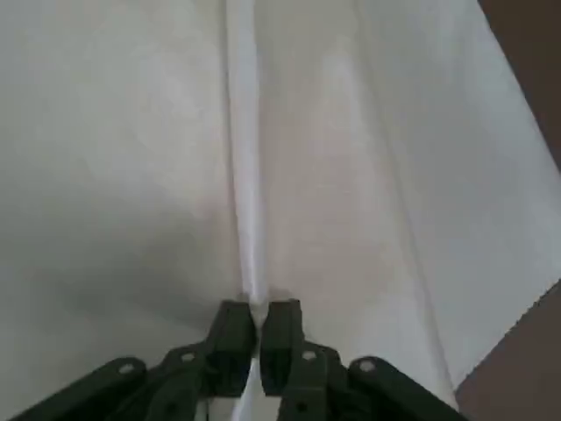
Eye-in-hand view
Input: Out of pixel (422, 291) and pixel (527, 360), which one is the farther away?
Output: Pixel (527, 360).
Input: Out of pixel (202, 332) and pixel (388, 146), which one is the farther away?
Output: Pixel (388, 146).
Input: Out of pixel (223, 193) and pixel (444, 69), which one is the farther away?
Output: Pixel (444, 69).
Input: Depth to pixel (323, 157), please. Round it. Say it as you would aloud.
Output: Eighteen centimetres.
